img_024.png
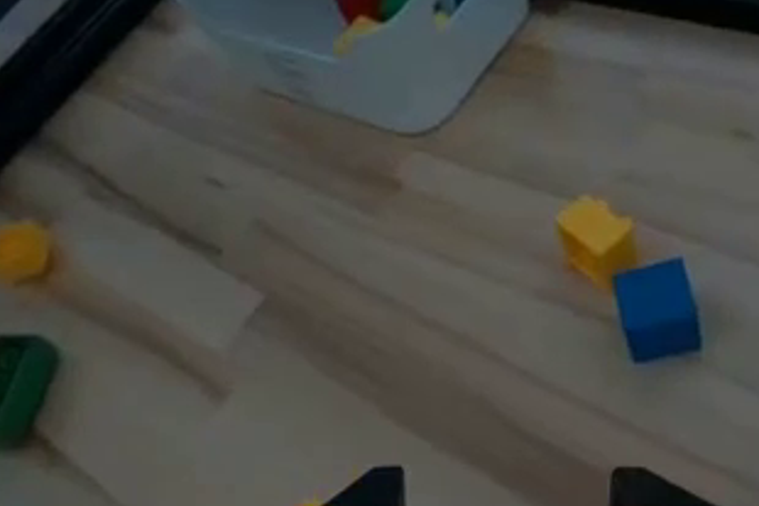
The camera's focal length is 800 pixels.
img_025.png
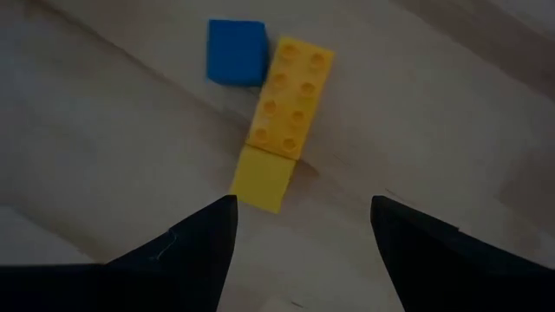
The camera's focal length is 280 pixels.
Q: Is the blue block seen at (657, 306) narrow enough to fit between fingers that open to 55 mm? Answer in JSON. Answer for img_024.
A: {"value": true}
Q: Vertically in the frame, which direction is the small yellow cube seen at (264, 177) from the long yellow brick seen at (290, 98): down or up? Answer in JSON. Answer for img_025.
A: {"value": "down"}
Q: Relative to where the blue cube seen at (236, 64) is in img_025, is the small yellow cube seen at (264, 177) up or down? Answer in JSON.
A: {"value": "down"}
